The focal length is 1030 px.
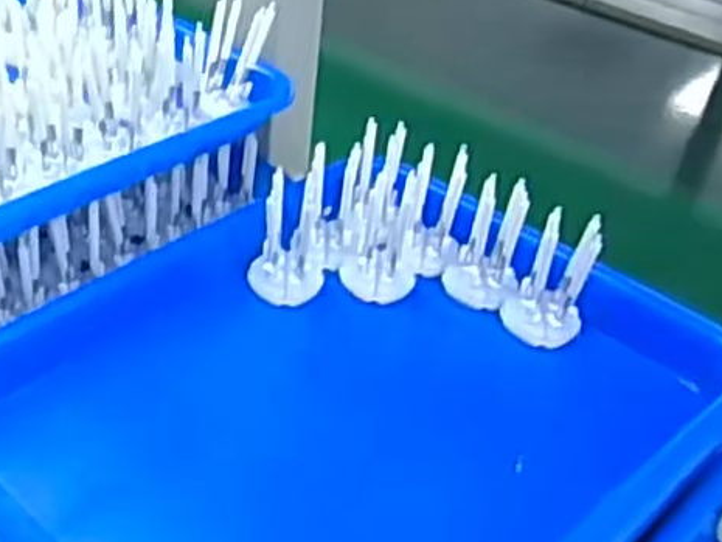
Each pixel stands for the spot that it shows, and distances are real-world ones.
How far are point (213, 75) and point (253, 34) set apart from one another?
3.2cm

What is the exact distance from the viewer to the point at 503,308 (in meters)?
0.533

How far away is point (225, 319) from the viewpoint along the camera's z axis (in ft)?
1.695

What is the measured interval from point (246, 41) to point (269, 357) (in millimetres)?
173

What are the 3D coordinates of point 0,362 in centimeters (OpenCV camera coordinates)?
(-16.6, 4.2, 45.3)

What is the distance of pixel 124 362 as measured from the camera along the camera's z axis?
19.23 inches

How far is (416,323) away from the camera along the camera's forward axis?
535mm

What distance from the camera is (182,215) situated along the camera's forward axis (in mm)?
568

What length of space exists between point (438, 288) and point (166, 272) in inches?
5.57

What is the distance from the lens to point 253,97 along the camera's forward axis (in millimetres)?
564

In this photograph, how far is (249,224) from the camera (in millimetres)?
532

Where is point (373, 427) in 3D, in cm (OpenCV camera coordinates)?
(0.3, 7.8, 51.4)

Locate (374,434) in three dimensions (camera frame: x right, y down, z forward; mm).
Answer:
(4, 80, 511)

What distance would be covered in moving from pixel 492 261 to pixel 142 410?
193mm

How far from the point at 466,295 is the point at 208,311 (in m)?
0.132

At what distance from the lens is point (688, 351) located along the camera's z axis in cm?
50.8

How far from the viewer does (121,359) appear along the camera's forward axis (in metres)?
0.489
